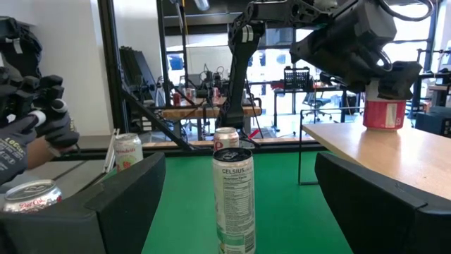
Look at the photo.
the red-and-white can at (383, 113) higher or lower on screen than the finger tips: Higher.
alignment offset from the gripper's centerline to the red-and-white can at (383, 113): 0.283 m right; 0.070 m down.
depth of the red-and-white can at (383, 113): 0.420 m.
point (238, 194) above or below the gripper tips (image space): Below.
